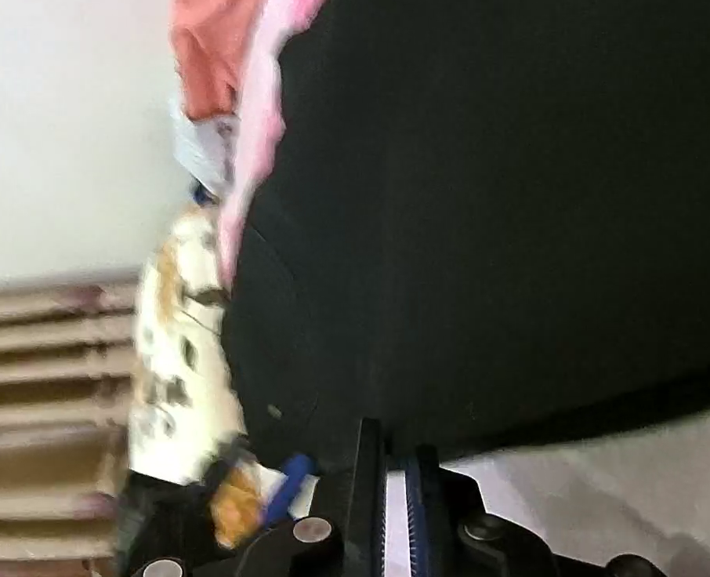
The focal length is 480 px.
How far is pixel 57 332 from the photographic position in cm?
106.0

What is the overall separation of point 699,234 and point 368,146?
0.12 metres

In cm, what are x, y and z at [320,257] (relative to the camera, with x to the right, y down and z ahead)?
(-1.6, -1.4, 22.0)

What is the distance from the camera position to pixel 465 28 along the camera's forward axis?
0.351ft

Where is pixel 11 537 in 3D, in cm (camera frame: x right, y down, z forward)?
(-86.9, 59.5, 85.2)

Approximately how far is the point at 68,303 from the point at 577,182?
1.30 metres

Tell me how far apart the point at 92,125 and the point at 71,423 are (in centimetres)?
69.0

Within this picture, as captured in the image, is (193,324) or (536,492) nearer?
(536,492)

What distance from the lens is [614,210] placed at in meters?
0.08

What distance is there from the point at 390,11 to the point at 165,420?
2.585 feet

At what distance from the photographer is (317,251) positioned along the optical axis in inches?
8.77

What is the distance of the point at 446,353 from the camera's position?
0.437 ft

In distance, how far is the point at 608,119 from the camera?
0.07 metres

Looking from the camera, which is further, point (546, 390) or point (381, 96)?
point (381, 96)

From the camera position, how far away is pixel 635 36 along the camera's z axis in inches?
2.60

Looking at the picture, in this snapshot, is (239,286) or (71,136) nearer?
(239,286)

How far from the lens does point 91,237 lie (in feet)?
3.46

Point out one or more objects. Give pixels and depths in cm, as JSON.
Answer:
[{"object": "pants", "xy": [629, 131], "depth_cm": 7.2}, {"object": "floral cloth", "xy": [175, 366], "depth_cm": 76.7}]
